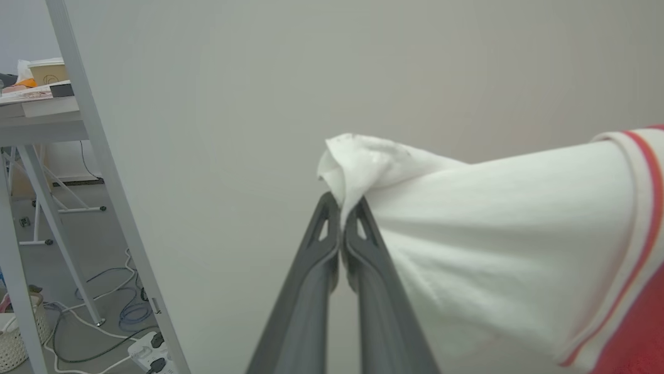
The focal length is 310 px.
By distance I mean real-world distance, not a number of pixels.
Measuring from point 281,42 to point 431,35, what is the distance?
0.173 m

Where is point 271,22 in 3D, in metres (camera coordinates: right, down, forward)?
(-0.069, -0.186, 0.340)

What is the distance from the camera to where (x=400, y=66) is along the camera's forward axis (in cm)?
36.0

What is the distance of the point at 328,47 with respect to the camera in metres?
0.351

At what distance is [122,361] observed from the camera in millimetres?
678

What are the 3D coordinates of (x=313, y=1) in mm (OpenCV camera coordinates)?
(-20, -205, 332)

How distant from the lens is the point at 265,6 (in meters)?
0.333

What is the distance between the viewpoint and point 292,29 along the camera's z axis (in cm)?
34.3

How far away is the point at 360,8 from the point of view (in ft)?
1.094

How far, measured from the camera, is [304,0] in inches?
13.05

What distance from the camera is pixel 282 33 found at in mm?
345

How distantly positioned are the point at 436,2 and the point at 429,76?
7.9 centimetres

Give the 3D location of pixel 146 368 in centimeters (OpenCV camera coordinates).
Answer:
(-40.7, 39.8, 66.1)

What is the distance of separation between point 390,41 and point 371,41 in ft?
0.071

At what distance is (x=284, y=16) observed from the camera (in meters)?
0.337
